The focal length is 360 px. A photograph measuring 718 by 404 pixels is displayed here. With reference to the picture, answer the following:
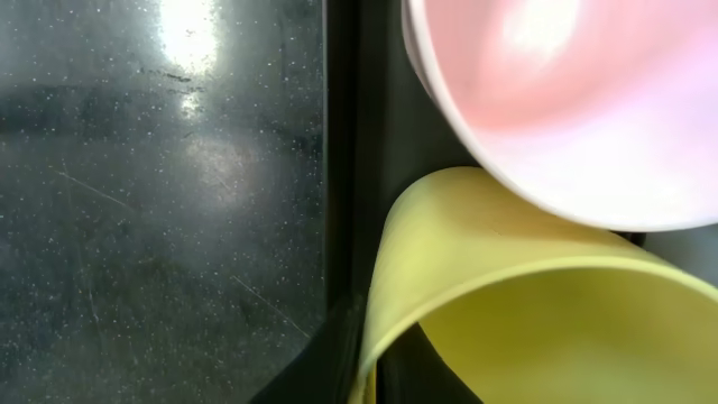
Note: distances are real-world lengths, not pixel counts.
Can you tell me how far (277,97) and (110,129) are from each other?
0.063 metres

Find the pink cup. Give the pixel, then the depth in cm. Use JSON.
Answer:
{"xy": [561, 101], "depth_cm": 11.4}

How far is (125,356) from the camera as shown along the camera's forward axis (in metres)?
0.168

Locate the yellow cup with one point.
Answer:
[449,258]

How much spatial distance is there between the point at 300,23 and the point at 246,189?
0.204 ft

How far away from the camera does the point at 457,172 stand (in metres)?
0.130

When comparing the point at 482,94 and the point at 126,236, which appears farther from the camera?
the point at 126,236

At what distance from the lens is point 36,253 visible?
14.9 cm

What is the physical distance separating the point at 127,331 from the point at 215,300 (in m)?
0.046

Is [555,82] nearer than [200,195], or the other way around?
[555,82]

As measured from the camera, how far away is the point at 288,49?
123mm

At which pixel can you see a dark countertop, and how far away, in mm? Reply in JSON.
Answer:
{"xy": [168, 225], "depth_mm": 144}

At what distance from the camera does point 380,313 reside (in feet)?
0.247

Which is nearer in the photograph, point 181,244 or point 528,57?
point 528,57

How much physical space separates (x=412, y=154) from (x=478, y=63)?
1.45 inches

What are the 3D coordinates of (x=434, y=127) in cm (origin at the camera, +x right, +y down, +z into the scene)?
(3.0, -2.7, 13.0)

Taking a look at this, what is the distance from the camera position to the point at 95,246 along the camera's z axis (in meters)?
0.148

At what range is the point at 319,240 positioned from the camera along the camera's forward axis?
14.7 centimetres

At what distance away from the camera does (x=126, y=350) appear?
16.7cm

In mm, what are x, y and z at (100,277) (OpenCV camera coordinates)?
(-107, 32, 153)
